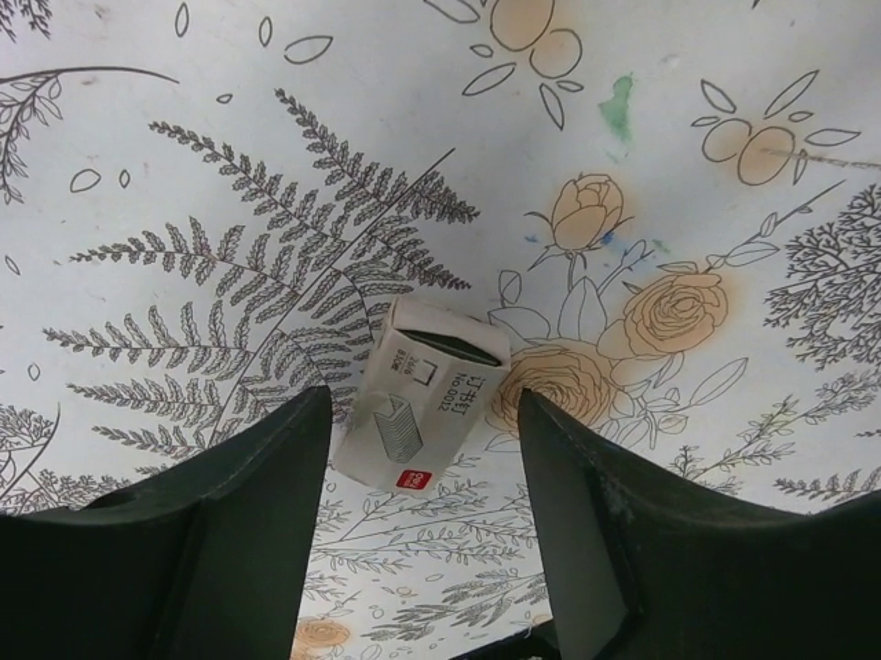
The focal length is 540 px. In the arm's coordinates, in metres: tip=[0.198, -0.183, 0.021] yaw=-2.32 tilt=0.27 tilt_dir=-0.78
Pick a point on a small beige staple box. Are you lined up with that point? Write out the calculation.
Small beige staple box: pixel (438, 363)
Where the gripper would land: (424, 400)
Gap right in the image ≈ 0.004 m
Gap up in the image ≈ 0.021 m
Image right, in the arm's axes = (cos(yaw), sin(yaw)) = (cos(-2.32), sin(-2.32)) = (-0.681, -0.732)
Image up, in the arm's axes = (-sin(yaw), cos(yaw)) = (0.732, -0.681)
Move = gap right × image right + gap up × image up = 0.004 × (-0.681, -0.732) + 0.021 × (0.732, -0.681) = (0.013, -0.017) m
New position = tip + move = (0.198, -0.183) + (0.013, -0.017) = (0.211, -0.200) m
Length of the move = √(0.013² + (-0.017)²) = 0.021 m
Lined up (within 0.02 m)? 0.021 ≥ 0.02, so no
